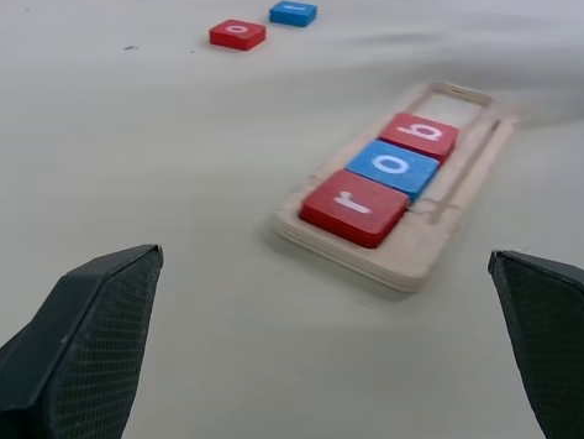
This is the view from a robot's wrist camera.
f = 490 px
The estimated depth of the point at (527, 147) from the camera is 246 millimeters.
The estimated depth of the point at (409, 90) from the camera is 280 millimeters.
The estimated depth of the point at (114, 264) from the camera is 82 millimeters.
